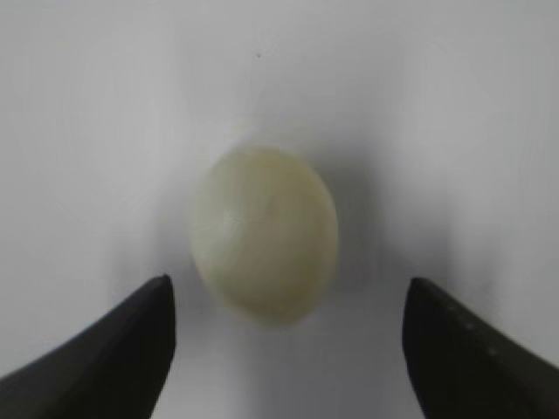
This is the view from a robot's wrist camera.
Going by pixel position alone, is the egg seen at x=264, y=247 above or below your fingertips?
Above.
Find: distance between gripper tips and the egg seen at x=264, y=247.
Approximately 2.2cm.
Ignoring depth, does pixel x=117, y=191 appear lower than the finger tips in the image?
No.
